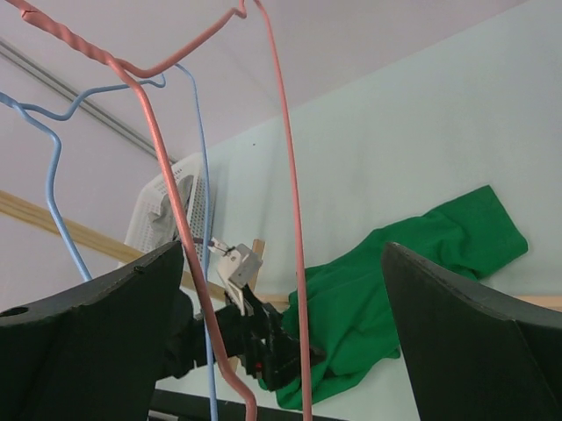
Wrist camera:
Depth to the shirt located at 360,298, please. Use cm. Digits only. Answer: 47.8
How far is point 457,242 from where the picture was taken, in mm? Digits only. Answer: 464
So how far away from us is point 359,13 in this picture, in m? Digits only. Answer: 0.680
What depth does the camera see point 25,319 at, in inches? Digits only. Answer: 2.8
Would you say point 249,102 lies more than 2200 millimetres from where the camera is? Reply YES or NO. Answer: NO
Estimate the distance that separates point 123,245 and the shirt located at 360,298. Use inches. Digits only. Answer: 13.4
